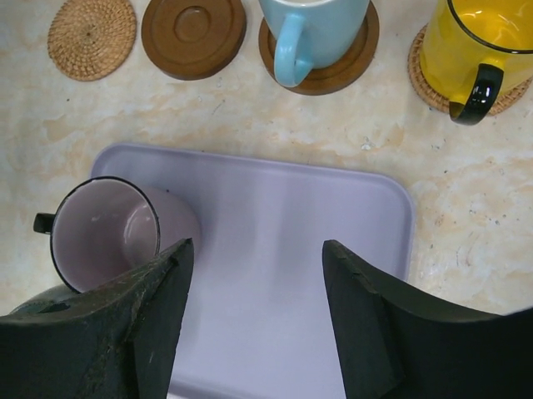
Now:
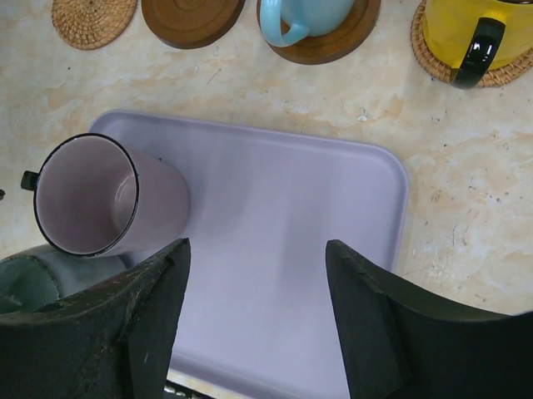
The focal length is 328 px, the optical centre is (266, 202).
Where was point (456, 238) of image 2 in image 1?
[460, 260]
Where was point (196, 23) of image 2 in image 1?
[198, 55]
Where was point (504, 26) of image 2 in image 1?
[502, 71]
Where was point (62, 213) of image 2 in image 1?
[78, 254]
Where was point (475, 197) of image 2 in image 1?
[475, 220]
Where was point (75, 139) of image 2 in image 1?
[90, 182]
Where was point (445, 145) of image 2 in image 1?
[445, 171]
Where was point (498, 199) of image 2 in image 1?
[497, 222]
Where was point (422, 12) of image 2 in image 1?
[418, 46]
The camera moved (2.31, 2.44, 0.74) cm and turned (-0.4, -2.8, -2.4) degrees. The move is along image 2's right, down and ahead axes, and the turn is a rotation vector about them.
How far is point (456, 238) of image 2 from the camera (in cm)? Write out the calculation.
Same point in image 1: (460, 260)
Lens distortion: small
With the camera's turn undone = (460, 260) rotated by (0.4, 2.8, 2.4) degrees = (479, 268)
Disparity in y = 268 - 238 = 30 px
Pixels from centre = 268 - 202 = 66 px
Depth = (focal length × move down - pixels from centre × move ahead) / disparity = (328 × 2.44 - 66 × 0.74) / 30 = (800.32 - 48.84) / 30 = 751.48 / 30 = 25.0 cm
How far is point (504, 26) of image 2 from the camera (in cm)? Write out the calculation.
Same point in image 1: (502, 71)
Lens distortion: small
With the camera's turn undone = (502, 71) rotated by (0.4, 2.8, 2.4) degrees = (534, 74)
Disparity in y = 74 - 26 = 48 px
Pixels from centre = 74 - 202 = -128 px
Depth = (focal length × move down - pixels from centre × move ahead) / disparity = (328 × 2.44 - (-128) × 0.74) / 48 = (800.32 - (-94.72)) / 48 = 895.04 / 48 = 18.6 cm
